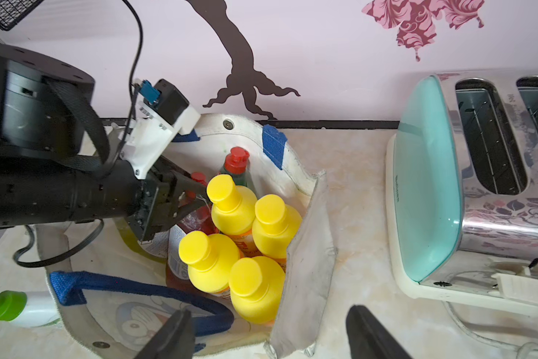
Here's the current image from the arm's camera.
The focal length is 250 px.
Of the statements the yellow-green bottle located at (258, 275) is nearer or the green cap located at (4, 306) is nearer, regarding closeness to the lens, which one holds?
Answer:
the yellow-green bottle is nearer
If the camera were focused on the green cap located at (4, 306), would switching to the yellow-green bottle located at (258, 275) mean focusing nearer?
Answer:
yes
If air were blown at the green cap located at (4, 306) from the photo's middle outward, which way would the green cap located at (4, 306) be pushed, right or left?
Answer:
left
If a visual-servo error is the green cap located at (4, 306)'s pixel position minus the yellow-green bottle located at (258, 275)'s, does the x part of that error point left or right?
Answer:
left
